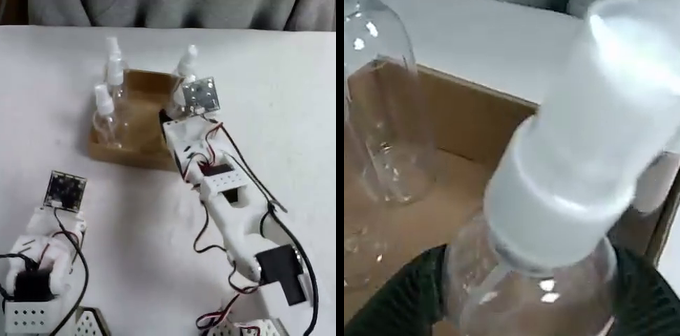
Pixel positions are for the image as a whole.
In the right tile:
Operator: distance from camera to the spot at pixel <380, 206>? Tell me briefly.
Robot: Close to 240 mm.
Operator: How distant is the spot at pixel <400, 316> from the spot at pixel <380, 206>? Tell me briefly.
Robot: Around 146 mm, point to point.
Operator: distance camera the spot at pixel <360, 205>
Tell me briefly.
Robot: Roughly 240 mm from the viewpoint.
